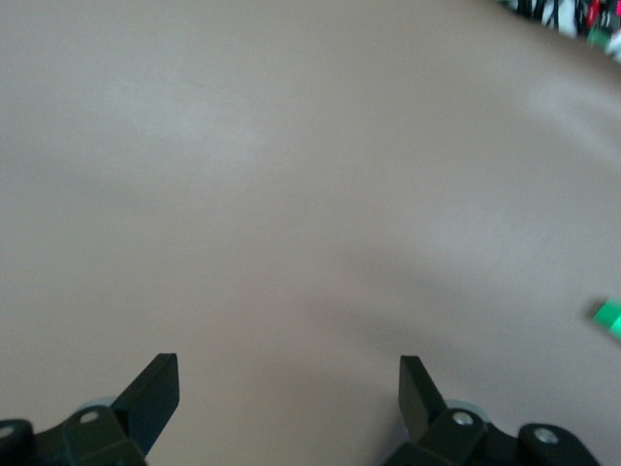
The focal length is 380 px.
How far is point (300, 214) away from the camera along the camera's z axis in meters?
0.515

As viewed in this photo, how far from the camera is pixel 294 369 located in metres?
0.541

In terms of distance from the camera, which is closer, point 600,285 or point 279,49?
point 279,49

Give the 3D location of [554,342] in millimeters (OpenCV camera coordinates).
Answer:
(350, 153, 541)

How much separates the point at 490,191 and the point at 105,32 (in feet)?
1.813

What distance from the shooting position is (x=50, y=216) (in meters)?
0.508

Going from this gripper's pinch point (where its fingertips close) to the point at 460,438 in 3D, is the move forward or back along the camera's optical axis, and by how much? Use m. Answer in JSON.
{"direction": "back", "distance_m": 0.068}

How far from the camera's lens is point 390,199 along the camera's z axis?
0.516 metres

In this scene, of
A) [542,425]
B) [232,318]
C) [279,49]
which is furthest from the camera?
[232,318]

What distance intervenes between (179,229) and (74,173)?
6.20 inches

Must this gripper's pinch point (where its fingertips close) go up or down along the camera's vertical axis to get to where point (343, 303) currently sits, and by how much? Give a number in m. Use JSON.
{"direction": "down", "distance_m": 0.031}

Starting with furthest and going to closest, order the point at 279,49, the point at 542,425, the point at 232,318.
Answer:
the point at 232,318, the point at 279,49, the point at 542,425

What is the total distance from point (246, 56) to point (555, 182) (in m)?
0.453

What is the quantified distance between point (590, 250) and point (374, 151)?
341mm

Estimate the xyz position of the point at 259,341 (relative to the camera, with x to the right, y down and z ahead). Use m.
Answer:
(-0.077, 0.148, 0.535)

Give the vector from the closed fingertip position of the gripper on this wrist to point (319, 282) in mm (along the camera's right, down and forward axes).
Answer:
(19, 0, 363)

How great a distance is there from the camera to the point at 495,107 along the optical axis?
508 millimetres

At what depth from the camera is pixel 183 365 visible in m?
0.538

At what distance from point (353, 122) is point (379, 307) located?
25.7 cm

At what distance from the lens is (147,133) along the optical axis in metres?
0.497

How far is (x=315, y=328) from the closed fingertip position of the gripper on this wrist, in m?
0.377

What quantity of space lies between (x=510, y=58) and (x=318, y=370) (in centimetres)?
50.5

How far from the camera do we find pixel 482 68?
1.648ft

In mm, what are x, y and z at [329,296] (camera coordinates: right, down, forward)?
(22, 84, 530)

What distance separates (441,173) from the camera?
1.690 feet
